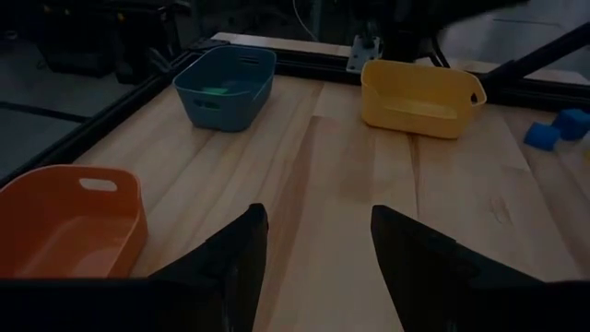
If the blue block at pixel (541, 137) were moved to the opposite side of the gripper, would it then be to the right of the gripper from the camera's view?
no

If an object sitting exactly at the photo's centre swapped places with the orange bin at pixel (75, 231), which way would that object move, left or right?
left

